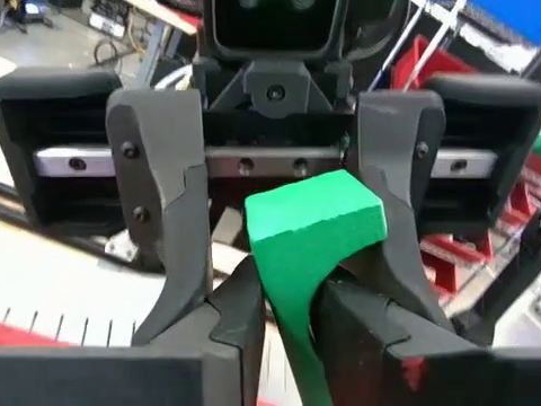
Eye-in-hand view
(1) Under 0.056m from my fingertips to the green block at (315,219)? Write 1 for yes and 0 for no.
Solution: 1
